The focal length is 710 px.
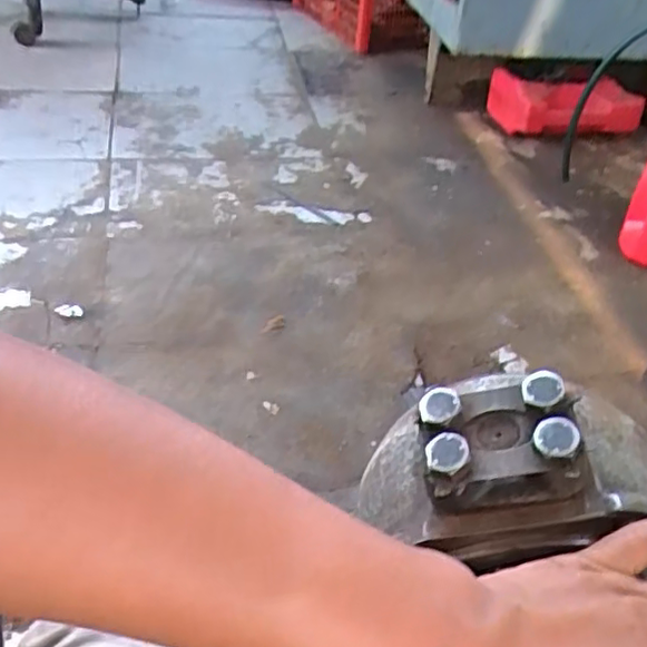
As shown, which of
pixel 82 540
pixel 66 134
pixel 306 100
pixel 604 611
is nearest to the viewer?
pixel 82 540

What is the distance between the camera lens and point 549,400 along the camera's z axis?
11.38 inches

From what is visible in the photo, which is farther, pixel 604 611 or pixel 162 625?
pixel 604 611

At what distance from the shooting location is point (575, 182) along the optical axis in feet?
3.789

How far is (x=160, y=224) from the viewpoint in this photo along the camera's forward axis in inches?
42.38

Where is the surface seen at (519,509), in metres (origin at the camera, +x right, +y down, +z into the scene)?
(0.083, 0.078, 0.292)

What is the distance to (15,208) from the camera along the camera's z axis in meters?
1.080

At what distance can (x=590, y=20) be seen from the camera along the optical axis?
1060 mm

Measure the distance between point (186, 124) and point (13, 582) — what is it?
1135 mm

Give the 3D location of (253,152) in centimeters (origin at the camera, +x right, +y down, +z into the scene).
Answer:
(-11.3, -27.9, 118.1)

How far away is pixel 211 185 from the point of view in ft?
3.715

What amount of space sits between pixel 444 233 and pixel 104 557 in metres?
0.942

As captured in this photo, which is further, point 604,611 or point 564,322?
point 564,322

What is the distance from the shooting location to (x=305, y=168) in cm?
117.5

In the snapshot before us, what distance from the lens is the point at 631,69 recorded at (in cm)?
118.2

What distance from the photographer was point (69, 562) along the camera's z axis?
0.606 ft

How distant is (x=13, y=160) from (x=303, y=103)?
1.628 ft

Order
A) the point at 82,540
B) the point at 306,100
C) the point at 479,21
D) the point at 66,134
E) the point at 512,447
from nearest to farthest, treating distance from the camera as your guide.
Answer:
the point at 82,540
the point at 512,447
the point at 479,21
the point at 66,134
the point at 306,100

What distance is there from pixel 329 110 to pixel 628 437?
107.0 cm

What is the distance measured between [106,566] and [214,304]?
0.787 meters

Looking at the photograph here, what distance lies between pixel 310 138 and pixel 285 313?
43.7 centimetres

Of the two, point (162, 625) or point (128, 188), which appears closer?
point (162, 625)

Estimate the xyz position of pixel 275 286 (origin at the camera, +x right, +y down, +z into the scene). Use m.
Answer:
(-0.063, -0.049, 0.961)
